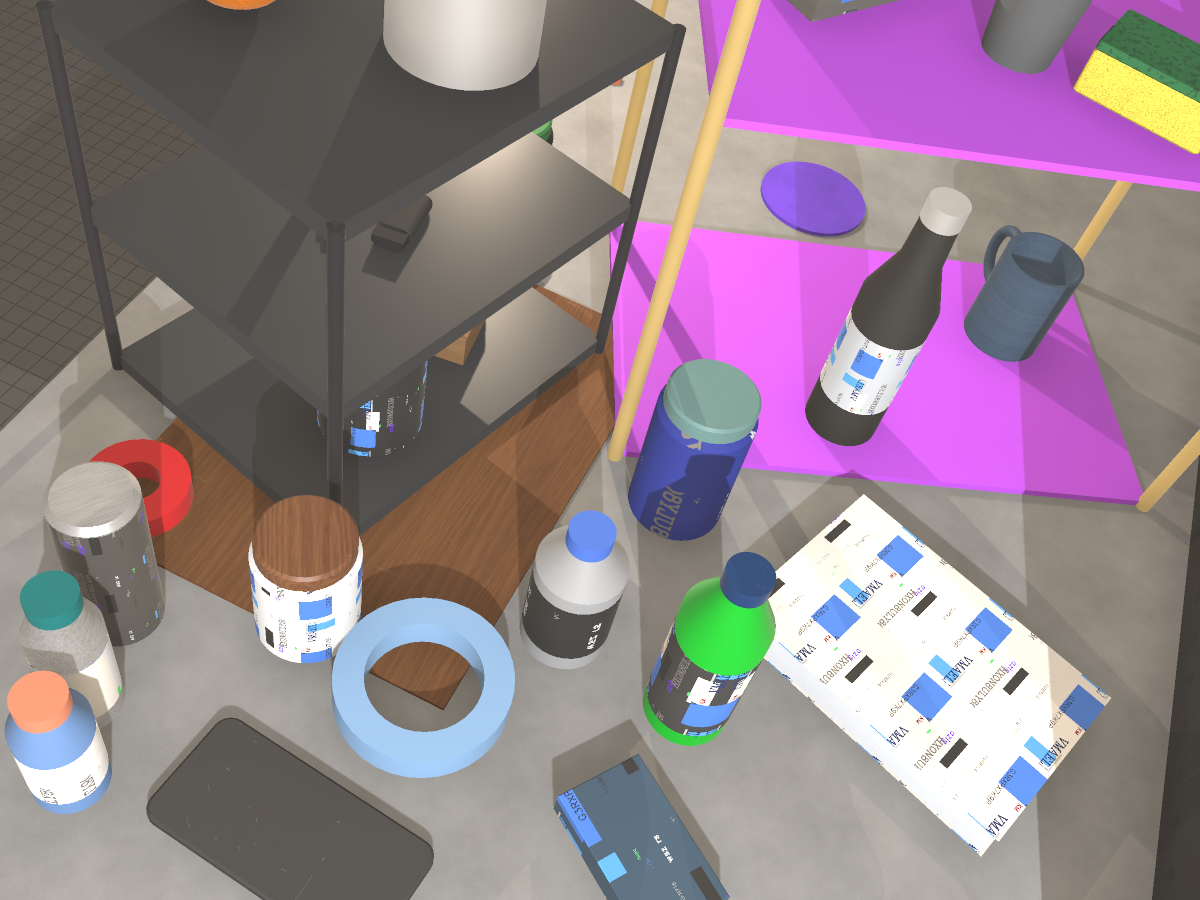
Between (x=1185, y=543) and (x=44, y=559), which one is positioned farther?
(x=1185, y=543)

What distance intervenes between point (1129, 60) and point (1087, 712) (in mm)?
430

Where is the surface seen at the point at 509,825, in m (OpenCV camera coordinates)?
(-0.056, 0.231, 0.752)

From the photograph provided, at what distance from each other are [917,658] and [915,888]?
153 millimetres

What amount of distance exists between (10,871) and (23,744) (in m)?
0.093

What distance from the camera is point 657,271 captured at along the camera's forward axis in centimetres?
107.3

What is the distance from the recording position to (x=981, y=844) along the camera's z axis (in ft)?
2.586

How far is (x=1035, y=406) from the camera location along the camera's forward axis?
1050 mm

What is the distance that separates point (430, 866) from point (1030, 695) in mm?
422

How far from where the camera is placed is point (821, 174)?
1.202 meters

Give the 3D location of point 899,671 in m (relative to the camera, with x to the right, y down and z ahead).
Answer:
(0.205, 0.152, 0.836)

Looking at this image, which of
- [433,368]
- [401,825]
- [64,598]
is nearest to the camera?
[64,598]

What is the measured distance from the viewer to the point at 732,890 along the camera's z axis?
0.751 m

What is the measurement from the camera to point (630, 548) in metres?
0.894

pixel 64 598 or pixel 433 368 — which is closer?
pixel 64 598

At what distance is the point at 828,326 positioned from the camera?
1067 mm

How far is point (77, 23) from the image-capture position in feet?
2.211

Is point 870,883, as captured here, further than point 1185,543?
No

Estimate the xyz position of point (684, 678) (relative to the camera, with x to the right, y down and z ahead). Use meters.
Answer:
(0.052, 0.140, 0.746)

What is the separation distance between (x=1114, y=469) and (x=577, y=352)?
459mm

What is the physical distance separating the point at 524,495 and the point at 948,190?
368 millimetres

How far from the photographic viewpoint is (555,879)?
736mm

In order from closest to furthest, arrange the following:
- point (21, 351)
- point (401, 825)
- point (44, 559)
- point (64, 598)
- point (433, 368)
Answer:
1. point (64, 598)
2. point (401, 825)
3. point (44, 559)
4. point (433, 368)
5. point (21, 351)
